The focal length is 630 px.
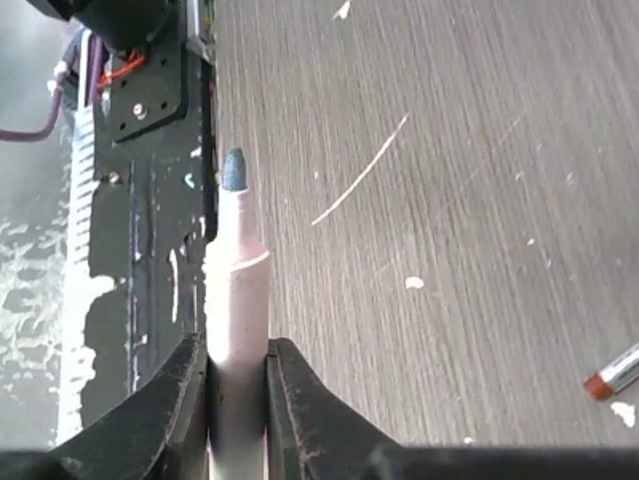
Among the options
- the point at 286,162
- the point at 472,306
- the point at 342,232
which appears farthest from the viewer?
the point at 286,162

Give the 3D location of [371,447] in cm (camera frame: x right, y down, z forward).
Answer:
(0.7, 2.7, 8.1)

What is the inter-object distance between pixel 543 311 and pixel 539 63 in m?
0.128

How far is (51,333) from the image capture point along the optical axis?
0.431 meters

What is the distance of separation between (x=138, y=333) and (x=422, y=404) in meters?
0.191

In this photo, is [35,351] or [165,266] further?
[35,351]

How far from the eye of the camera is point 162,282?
400 mm

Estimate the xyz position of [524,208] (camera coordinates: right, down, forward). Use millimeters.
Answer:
(96, -14, 309)

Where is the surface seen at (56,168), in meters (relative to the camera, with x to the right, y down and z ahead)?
(-0.214, -0.058, 0.495)

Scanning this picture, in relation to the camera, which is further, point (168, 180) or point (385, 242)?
point (168, 180)

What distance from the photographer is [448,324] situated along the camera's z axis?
30.6 cm

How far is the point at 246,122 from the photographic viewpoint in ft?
1.361

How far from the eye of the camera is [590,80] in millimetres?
317

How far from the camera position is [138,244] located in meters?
0.420

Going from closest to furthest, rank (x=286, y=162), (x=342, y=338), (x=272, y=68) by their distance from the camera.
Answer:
1. (x=342, y=338)
2. (x=286, y=162)
3. (x=272, y=68)

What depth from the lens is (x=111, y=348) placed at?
1.310 feet

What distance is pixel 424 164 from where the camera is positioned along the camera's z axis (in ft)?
1.123

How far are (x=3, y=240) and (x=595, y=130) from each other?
0.435 m

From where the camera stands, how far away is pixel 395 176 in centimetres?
34.8

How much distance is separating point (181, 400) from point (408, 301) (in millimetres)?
231

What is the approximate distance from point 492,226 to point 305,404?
23.3 cm

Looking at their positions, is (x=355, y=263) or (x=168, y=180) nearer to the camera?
(x=355, y=263)

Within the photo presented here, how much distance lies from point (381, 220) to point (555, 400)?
0.407 feet
